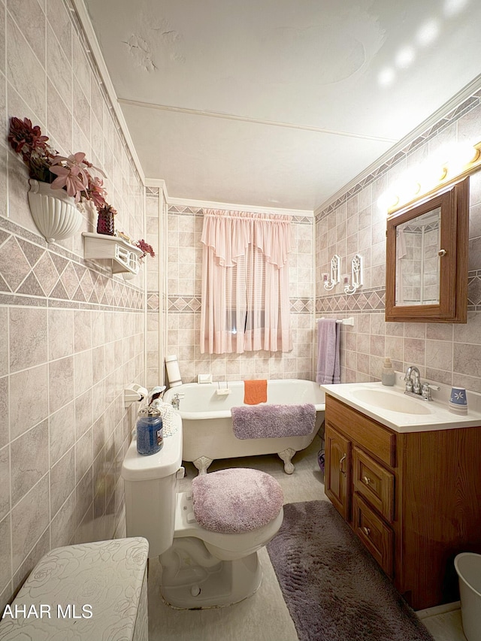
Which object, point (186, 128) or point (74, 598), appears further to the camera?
point (186, 128)

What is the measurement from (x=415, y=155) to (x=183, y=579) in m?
2.72

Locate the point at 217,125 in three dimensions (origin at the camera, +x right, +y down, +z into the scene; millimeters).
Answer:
(-142, -1208, 1577)

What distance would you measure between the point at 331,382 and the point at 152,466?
1.83 meters

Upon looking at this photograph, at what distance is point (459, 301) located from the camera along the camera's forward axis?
4.14ft

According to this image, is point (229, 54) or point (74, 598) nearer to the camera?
point (74, 598)

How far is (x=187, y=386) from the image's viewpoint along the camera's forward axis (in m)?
2.57

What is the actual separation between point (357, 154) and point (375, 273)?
2.88 ft

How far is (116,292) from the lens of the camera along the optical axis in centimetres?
150

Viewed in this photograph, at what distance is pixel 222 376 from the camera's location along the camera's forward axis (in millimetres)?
2773

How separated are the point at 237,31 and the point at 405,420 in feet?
6.01

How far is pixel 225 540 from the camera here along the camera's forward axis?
3.59 ft

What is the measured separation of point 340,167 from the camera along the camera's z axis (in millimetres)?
2029

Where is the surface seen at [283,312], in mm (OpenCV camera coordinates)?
(475, -91, 2795)

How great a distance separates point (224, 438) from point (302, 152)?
2.28m

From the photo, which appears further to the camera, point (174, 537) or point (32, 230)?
point (174, 537)

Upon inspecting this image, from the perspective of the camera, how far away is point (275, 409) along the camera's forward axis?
2.10 meters

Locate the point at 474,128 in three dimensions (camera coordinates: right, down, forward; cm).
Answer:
(117, -96, 127)

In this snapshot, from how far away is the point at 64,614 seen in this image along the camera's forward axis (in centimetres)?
56

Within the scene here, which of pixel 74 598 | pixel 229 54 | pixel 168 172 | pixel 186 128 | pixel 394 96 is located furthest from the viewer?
pixel 168 172

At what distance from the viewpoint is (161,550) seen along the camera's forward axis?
108cm

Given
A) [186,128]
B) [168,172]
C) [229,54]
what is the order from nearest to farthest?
[229,54] → [186,128] → [168,172]

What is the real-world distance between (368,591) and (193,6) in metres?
2.65
